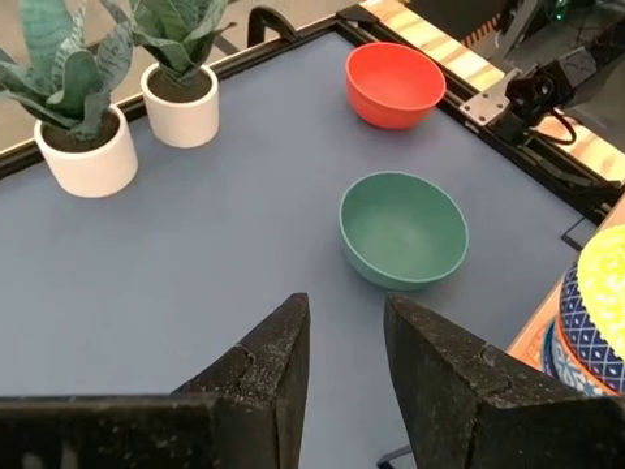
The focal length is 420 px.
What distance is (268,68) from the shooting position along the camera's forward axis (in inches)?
27.41

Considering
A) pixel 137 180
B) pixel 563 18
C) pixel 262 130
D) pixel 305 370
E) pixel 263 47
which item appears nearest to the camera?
pixel 305 370

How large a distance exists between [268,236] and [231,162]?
12.8 cm

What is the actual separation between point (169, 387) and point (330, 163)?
0.359 m

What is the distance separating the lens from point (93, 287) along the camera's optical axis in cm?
45.1

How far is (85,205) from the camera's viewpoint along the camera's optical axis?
504mm

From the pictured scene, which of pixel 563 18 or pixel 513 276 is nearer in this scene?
pixel 513 276

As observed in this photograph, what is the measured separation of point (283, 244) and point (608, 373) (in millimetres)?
366

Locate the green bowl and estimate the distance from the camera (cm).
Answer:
[402,231], 54.4 cm

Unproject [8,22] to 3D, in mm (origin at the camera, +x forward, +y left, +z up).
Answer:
(2019, 1476, 1027)

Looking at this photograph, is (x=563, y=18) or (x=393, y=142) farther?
(x=563, y=18)

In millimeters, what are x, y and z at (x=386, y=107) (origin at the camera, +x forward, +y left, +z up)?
(592, -103, 178)

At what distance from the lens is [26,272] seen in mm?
447

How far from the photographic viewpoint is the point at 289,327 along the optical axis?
0.272 feet

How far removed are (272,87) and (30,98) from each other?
359 millimetres

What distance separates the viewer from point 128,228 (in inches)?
19.52

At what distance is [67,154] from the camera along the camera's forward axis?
1.492ft

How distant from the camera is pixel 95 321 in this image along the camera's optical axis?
432 mm
